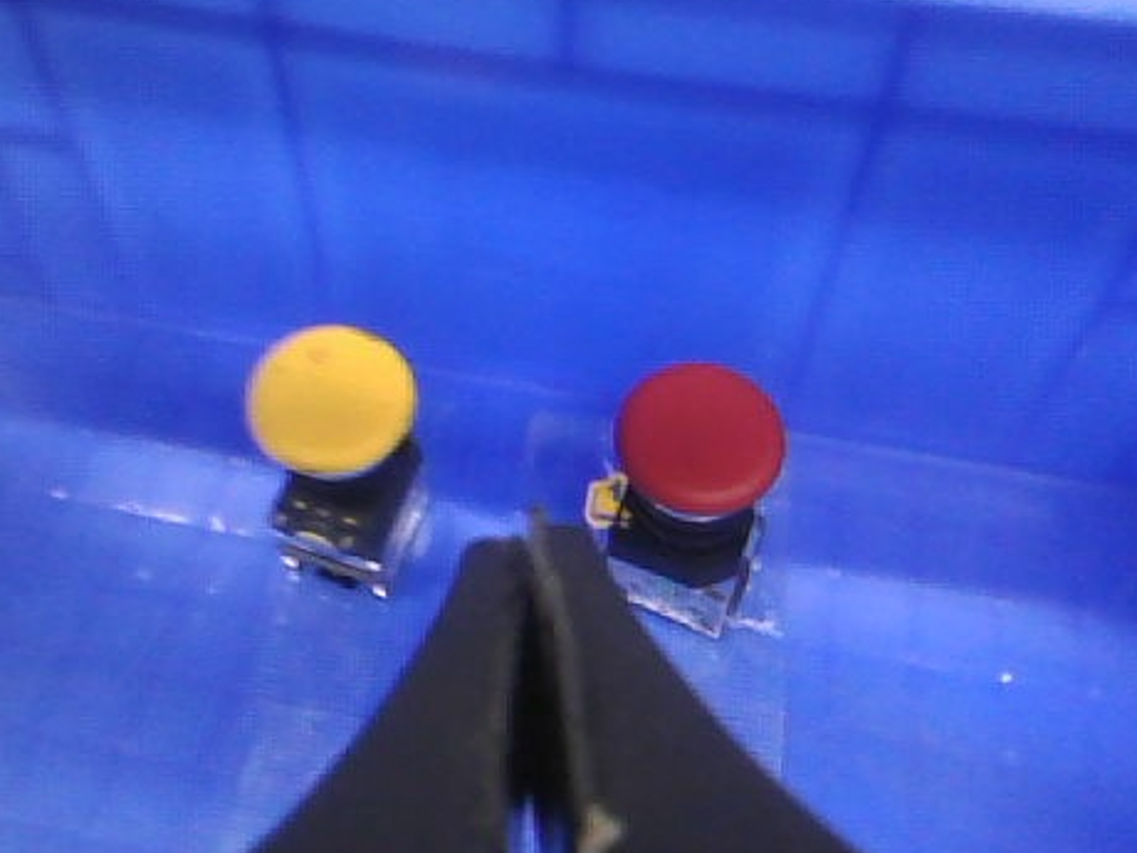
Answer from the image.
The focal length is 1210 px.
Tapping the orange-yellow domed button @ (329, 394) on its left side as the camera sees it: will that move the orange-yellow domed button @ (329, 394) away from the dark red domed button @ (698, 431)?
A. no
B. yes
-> A
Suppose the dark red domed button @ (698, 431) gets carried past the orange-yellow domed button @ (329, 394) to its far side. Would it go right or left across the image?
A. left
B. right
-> A
